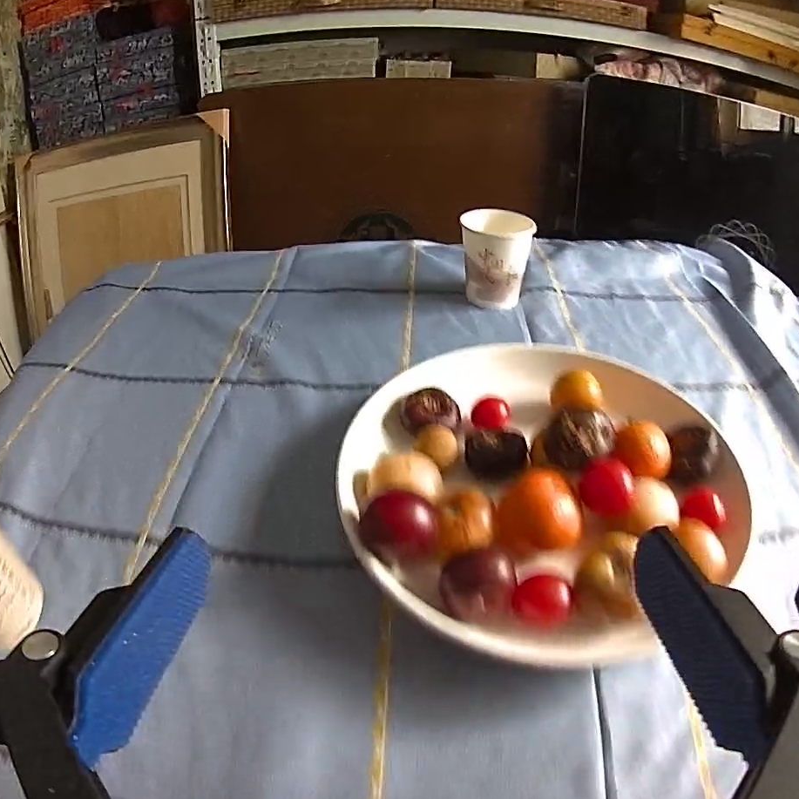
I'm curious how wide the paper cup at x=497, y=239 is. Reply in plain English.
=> 0.06m or so.
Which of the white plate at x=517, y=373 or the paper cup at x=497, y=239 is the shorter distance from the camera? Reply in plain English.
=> The white plate is closest.
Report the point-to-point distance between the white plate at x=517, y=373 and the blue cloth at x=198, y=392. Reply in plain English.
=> Estimated: 0.25m.
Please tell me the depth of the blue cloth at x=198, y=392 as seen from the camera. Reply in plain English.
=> 0.41m from the camera.
